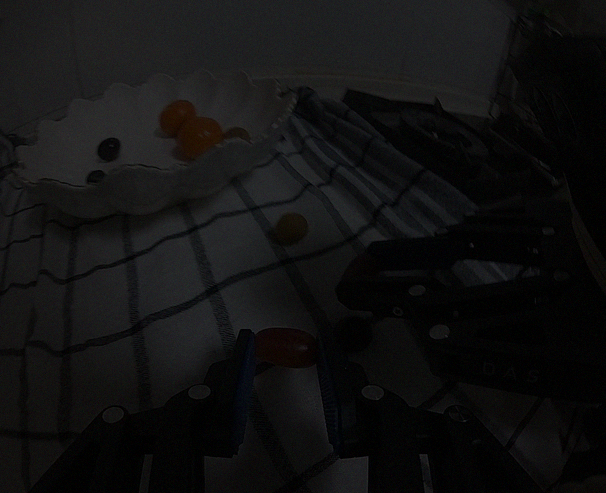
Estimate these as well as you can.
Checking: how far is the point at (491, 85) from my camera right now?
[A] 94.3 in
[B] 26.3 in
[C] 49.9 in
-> [B] 26.3 in
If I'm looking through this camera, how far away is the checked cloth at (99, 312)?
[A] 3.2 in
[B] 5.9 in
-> [B] 5.9 in
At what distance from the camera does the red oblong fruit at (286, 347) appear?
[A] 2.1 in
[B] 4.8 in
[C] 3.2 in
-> [B] 4.8 in
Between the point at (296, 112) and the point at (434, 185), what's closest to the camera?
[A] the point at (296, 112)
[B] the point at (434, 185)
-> [B] the point at (434, 185)
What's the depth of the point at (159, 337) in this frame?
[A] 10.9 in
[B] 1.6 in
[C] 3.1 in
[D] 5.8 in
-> [D] 5.8 in
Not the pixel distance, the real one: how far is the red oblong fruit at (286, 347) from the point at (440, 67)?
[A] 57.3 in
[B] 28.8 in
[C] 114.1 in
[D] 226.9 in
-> [B] 28.8 in
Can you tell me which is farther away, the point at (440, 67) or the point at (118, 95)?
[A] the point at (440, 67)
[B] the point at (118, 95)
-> [A] the point at (440, 67)
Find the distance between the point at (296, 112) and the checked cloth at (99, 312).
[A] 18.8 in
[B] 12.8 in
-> [B] 12.8 in
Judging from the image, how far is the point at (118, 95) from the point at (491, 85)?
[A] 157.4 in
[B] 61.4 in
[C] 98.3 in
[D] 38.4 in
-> [D] 38.4 in
